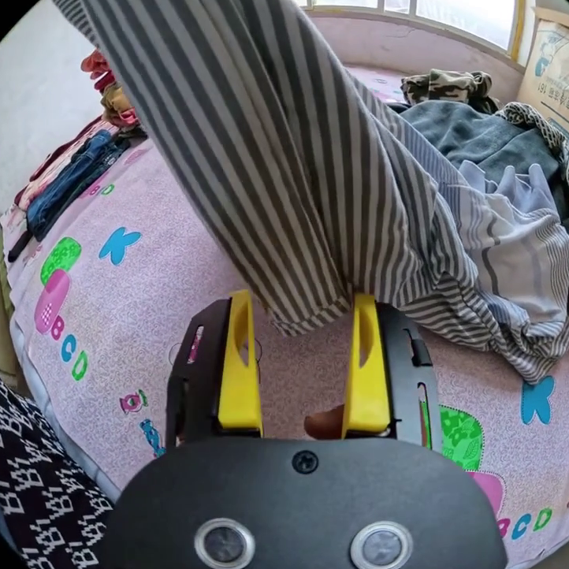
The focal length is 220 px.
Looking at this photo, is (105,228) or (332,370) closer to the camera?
(332,370)

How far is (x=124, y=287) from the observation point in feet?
0.97

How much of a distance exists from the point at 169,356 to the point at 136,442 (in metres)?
0.12

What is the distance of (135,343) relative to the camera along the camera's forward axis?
0.25 m

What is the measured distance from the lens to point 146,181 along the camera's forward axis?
43.8 cm

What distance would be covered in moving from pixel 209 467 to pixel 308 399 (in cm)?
18.8

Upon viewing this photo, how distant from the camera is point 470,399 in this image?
18.2 cm

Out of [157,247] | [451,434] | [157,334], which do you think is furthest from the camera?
[157,247]

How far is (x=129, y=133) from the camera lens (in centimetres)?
62.2

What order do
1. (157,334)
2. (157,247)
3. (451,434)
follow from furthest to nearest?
(157,247), (157,334), (451,434)

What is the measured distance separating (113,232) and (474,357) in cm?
63.0

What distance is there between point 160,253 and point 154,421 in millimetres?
241

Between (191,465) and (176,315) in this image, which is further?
(176,315)

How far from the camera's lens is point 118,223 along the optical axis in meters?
0.38

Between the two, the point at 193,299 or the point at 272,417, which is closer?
the point at 272,417

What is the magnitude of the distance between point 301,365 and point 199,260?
203 mm

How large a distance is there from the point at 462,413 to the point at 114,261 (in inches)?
21.91

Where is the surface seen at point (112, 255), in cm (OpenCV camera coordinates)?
(-31.2, -5.3, 33.3)

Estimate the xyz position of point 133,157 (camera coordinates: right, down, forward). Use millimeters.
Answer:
(-494, -409, 559)

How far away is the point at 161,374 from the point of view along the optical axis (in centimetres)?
23.1

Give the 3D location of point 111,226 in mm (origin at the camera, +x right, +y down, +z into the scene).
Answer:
(-363, -121, 378)

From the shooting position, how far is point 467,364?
20.3 centimetres

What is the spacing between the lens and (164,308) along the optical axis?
0.905ft
